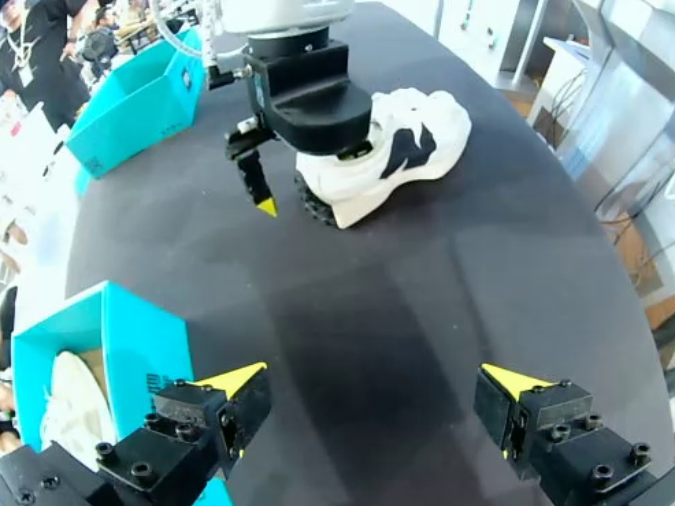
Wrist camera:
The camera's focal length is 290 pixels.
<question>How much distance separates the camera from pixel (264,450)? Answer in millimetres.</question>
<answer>258 millimeters</answer>
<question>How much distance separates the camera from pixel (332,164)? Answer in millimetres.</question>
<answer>293 millimeters</answer>
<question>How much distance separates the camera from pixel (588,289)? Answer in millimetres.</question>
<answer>289 millimeters</answer>
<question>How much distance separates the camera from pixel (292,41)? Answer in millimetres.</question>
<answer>160 millimeters</answer>
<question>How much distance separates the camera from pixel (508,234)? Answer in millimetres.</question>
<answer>339 millimeters</answer>
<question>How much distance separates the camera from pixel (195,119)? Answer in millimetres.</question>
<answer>525 millimeters</answer>
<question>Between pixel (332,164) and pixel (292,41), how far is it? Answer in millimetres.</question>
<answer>146 millimeters</answer>
